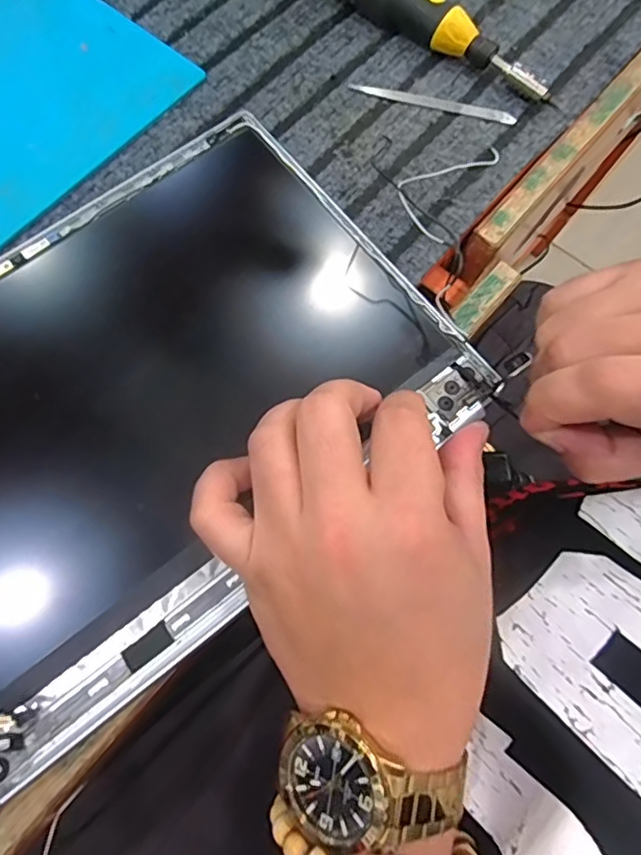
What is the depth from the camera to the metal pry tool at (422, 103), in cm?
35.6
